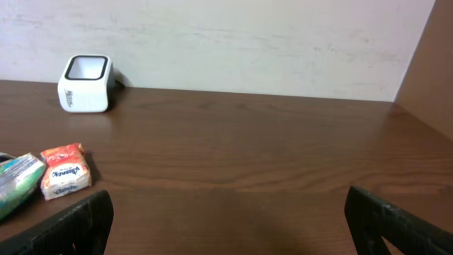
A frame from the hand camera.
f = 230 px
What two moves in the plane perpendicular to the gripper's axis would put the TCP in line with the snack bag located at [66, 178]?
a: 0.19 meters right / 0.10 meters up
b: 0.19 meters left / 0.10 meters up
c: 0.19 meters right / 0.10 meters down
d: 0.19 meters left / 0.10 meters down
d
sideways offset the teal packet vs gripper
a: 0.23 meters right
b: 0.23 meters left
b
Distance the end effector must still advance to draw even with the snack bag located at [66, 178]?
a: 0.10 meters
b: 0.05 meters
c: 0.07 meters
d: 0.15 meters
d
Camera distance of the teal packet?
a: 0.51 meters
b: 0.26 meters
b
